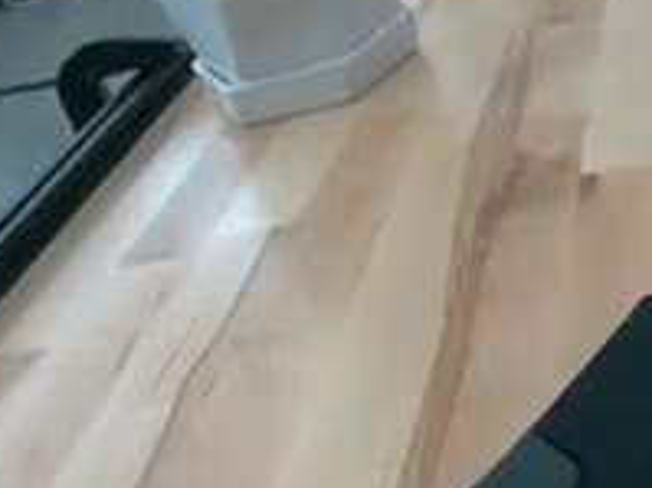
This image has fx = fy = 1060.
Compute the depth of point (453,18) in camera coordinates.
A. 54cm
B. 28cm
C. 15cm
=> A
Verify: point (565,460) has smaller depth from the camera than point (381,60).
A. Yes
B. No
=> A
How much distance lies between point (175,119) and point (201,207), point to point?
A. 10cm
B. 41cm
C. 21cm
D. 5cm
=> A
Could you estimate how far point (175,119) is from the camera?
A. 121cm
B. 176cm
C. 58cm
D. 84cm
=> C
Find the distance between point (260,4) and the camera.
A. 32cm
B. 58cm
C. 104cm
=> B
